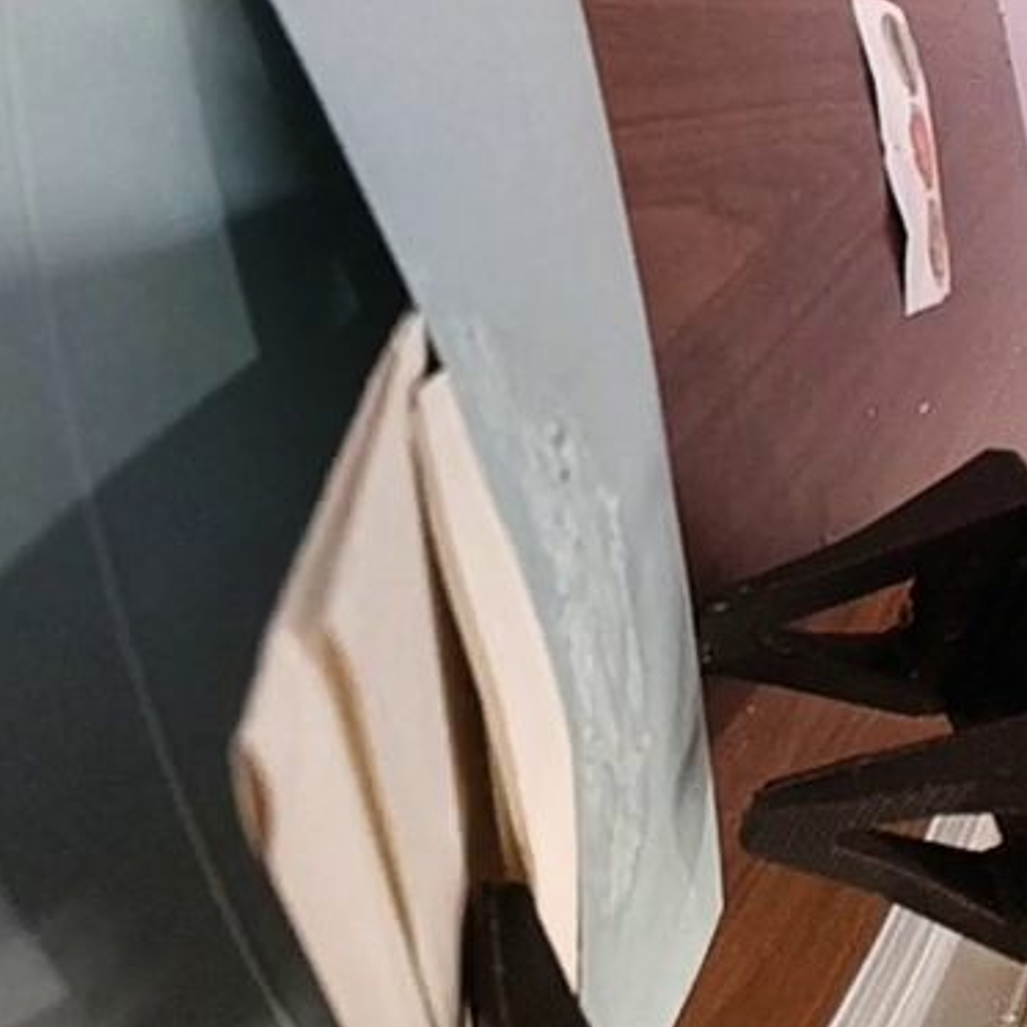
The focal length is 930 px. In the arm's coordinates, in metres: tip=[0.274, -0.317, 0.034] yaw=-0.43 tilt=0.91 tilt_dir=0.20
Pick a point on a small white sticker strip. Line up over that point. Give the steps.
Small white sticker strip: at (904, 147)
Going straight down, the gripper lands at: (311, 849)
Offset right in the picture ≈ 0.243 m
Offset up in the picture ≈ 0.169 m
Picture right, in the arm's axes = (cos(yaw), sin(yaw)) = (cos(-0.43), sin(-0.43)) = (0.909, -0.417)
Picture up, in the arm's axes = (-sin(yaw), cos(yaw)) = (0.417, 0.909)
Move = offset right × picture right + offset up × picture up = 0.243 × (0.909, -0.417) + 0.169 × (0.417, 0.909) = (0.291, 0.052) m
Target = tip + move = (0.274, -0.317) + (0.291, 0.052) = (0.565, -0.265) m
Length of the move = √(0.291² + 0.052²) = 0.296 m
Already lined up (within 0.02 m)? 0.296 ≥ 0.02, so no
